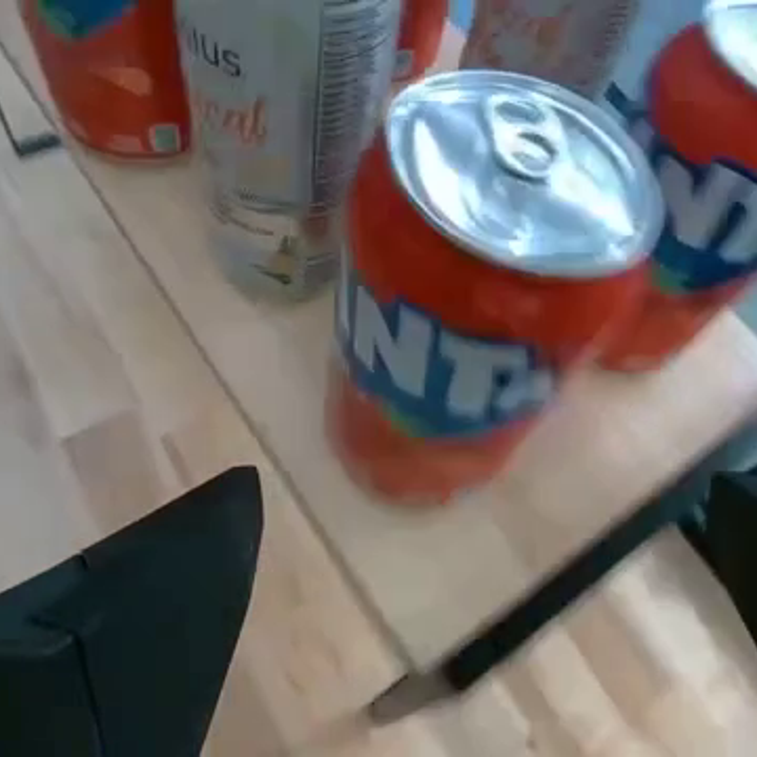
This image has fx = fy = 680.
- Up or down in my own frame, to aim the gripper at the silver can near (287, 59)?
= up
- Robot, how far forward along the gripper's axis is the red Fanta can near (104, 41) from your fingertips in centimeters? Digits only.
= 14.3
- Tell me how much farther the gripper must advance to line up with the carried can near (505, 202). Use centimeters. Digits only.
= 3.6
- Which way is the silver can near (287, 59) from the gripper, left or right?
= left
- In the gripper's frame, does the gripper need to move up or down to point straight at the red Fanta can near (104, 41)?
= up
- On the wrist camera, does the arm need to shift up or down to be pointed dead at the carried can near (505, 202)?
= up
